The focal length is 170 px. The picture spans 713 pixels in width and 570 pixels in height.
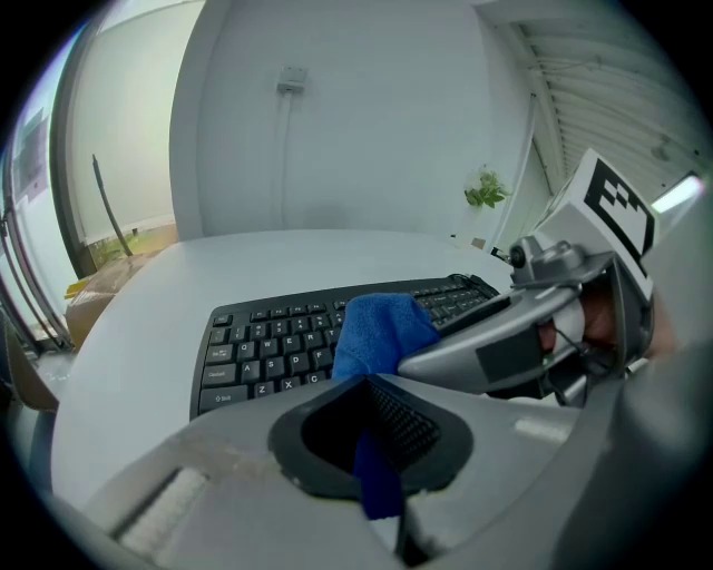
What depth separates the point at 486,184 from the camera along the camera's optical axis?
40.9 centimetres

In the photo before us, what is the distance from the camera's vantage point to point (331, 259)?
0.325m

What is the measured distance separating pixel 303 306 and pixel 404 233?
58.7 cm

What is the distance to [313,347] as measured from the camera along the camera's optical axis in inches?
5.07

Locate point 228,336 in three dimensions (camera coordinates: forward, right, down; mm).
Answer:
(121, -115, 42)

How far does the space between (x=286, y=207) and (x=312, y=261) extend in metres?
0.366

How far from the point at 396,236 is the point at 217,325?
0.554m

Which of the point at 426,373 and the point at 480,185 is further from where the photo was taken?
the point at 480,185

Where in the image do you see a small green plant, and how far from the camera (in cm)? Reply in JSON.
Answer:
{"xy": [486, 192], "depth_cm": 42.8}

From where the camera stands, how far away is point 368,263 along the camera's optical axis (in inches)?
13.16

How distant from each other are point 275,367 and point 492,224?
1.848 metres

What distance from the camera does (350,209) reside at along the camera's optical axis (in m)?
0.646

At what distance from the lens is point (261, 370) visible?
10.5cm

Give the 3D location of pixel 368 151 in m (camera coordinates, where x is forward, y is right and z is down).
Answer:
(0.541, 0.026, -0.526)

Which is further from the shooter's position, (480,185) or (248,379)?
(480,185)

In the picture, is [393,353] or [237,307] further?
[237,307]

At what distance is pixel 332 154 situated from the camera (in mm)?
496

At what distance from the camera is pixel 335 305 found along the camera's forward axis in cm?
17.3
